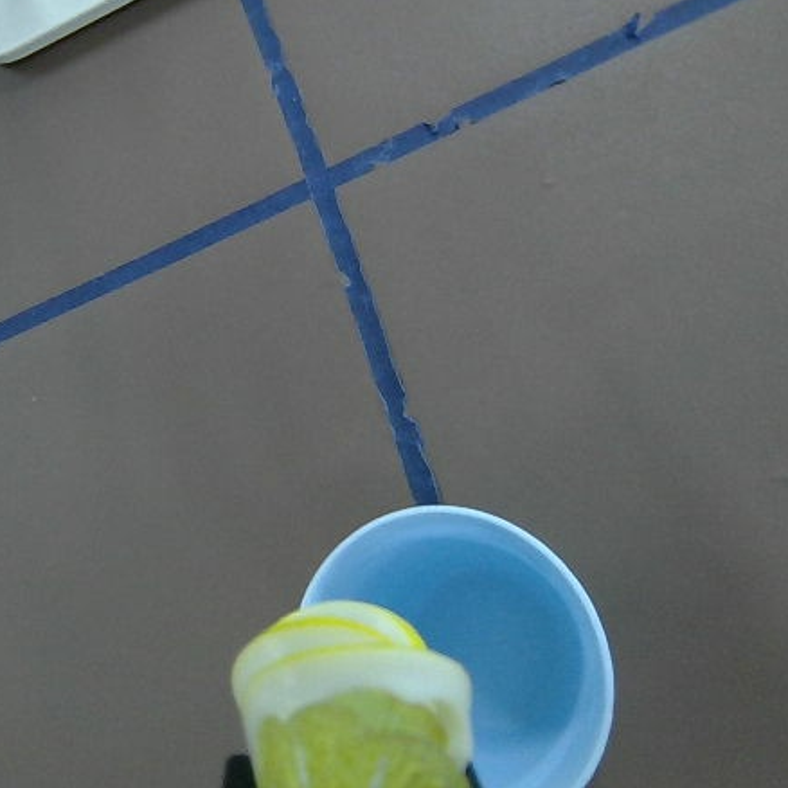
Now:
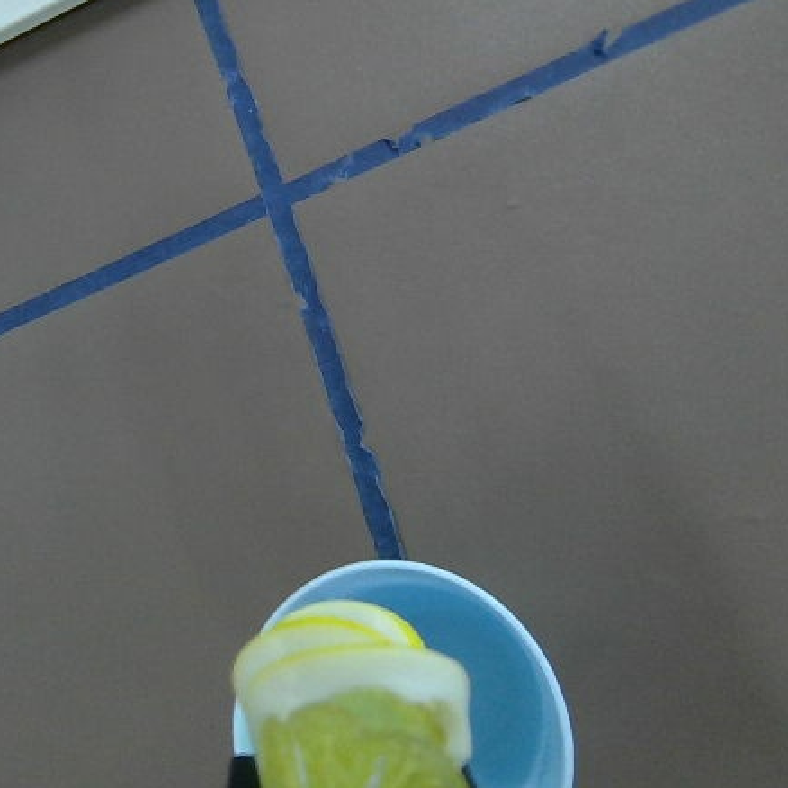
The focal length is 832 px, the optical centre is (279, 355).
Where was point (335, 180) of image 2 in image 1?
[377, 164]
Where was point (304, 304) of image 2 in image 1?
[348, 282]
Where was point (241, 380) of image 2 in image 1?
[288, 355]
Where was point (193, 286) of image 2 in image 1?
[240, 267]
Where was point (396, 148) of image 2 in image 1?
[436, 131]
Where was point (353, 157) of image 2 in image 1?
[394, 141]
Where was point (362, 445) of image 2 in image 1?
[405, 415]
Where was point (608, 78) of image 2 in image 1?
[641, 60]
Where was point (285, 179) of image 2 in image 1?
[328, 163]
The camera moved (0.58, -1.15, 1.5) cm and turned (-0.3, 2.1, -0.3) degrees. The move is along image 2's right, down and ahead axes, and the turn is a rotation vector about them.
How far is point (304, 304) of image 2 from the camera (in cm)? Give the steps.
Match in image 1: (348, 282)
Lens distortion: small
With the camera's turn undone = (348, 282) rotated by (0.3, -2.1, 0.3) degrees = (318, 278)
Disparity in y = 278 − 304 = -26 px
Pixels from centre = 278 − 355 = -77 px
Depth = (focal length × move down − pixels from centre × move ahead) / disparity = (832 × (-1.15) − (-77) × 1.5) / (-26) = (-956.8 − (-115.5)) / (-26) = -841.3 / (-26) = 32.4 cm
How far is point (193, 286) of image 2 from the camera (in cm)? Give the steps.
Match in image 1: (240, 267)
Lens distortion: small
With the camera's turn undone = (240, 267) rotated by (0.3, -2.1, 0.3) degrees = (210, 262)
Disparity in y = 262 − 286 = -24 px
Pixels from centre = 262 − 355 = -93 px
Depth = (focal length × move down − pixels from centre × move ahead) / disparity = (832 × (-1.15) − (-93) × 1.5) / (-24) = (-956.8 − (-139.5)) / (-24) = -817.3 / (-24) = 34.1 cm
